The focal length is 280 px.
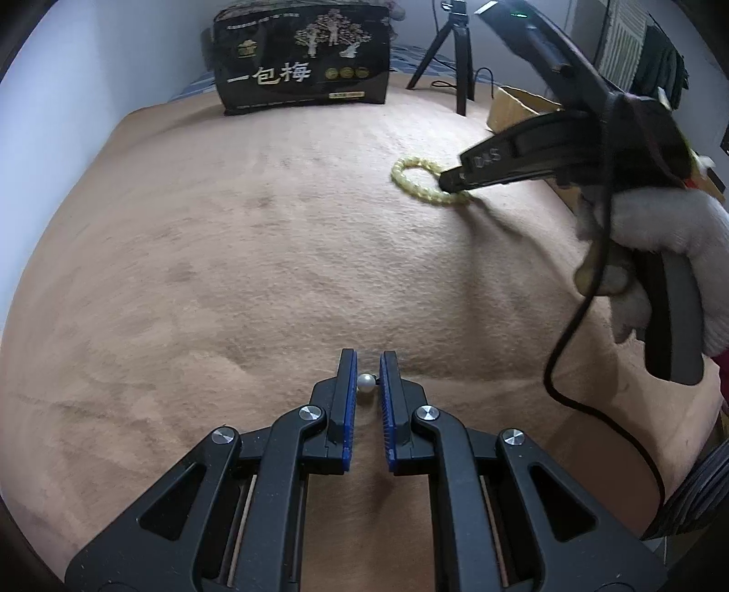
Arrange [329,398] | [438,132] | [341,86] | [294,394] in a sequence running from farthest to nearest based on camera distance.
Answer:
[341,86]
[438,132]
[294,394]
[329,398]

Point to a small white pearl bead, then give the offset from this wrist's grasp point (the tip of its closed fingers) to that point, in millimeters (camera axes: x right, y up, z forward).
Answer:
(366, 381), offset (0, -6, -13)

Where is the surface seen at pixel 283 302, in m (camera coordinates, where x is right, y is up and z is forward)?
(-0.043, -0.008, 0.142)

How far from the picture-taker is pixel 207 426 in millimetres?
102

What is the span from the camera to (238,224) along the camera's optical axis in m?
0.172

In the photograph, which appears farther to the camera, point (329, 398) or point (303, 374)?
point (303, 374)

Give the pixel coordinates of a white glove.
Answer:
[661,237]

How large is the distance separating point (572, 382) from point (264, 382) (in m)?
0.165

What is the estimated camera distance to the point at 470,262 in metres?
0.164

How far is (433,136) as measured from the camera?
26.9 centimetres

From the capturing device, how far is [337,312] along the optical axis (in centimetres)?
14.1

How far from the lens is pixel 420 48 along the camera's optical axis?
102.9 centimetres

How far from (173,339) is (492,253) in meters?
0.198

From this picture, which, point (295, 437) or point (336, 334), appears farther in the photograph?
point (336, 334)

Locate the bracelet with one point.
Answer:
(410, 186)

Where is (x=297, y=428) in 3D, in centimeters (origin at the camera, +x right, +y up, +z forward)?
(-1.9, -4.0, 7.1)

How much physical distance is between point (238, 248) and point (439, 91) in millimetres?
467

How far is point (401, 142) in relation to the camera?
9.88 inches

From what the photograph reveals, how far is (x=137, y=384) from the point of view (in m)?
0.105

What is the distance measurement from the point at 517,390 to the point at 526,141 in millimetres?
116

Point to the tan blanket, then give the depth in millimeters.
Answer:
[255,255], 158 millimeters
